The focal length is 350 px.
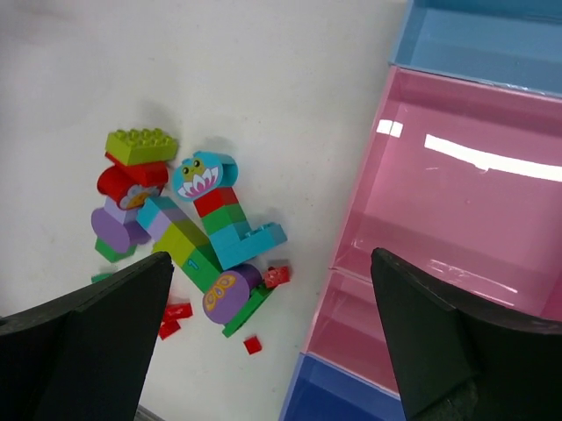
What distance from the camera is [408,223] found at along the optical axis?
30.4cm

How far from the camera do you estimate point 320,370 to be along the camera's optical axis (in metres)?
0.348

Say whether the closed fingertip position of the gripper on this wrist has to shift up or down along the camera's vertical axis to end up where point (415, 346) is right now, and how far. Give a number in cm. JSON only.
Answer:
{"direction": "down", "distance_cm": 2.0}

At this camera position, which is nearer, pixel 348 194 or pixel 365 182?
pixel 365 182

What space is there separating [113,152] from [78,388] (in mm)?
293

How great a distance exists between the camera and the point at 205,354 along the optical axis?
0.402 meters

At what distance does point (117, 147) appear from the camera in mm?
329

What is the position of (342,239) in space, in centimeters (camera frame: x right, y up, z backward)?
(4.3, -1.9, -25.5)

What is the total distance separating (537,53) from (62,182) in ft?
1.745

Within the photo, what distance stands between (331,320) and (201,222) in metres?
0.173

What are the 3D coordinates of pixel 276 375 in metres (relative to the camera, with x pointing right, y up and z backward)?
(-0.007, -0.175, -0.371)

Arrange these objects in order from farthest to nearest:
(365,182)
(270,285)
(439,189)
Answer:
(270,285) → (439,189) → (365,182)

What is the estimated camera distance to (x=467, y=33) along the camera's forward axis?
27.4 cm

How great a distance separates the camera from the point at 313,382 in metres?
0.351

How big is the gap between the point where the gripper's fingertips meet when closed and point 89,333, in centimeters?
7.7

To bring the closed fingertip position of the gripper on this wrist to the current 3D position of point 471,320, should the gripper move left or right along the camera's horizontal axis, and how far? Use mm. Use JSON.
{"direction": "right", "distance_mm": 45}

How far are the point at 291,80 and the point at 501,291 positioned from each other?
0.862ft

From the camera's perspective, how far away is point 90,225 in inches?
17.66

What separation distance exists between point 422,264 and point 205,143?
0.250 metres

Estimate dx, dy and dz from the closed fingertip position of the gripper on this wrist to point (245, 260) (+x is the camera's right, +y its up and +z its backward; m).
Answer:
(-0.031, -0.027, -0.187)

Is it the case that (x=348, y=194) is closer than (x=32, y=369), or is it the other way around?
(x=32, y=369)

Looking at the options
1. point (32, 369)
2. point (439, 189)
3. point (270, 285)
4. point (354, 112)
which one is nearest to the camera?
point (32, 369)

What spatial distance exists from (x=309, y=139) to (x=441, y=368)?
271mm

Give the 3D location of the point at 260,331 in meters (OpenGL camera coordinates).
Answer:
(-0.024, -0.128, -0.373)

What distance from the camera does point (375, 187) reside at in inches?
12.26

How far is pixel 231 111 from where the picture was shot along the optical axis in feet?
1.179

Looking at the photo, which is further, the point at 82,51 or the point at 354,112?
the point at 82,51
